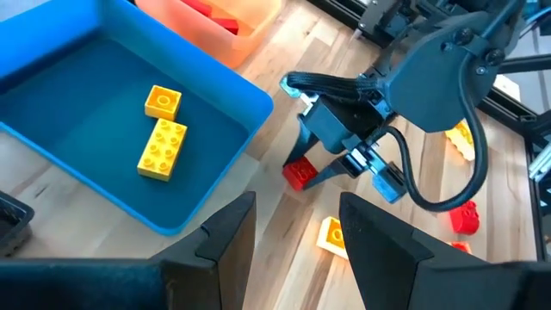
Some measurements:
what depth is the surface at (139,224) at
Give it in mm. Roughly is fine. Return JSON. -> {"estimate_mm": 279}
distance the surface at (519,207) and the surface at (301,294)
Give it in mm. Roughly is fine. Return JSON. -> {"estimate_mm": 426}
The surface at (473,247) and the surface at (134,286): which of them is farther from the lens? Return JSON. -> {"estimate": "surface at (473,247)"}
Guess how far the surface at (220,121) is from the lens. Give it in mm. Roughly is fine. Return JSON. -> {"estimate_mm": 363}
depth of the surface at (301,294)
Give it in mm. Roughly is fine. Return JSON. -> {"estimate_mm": 298}
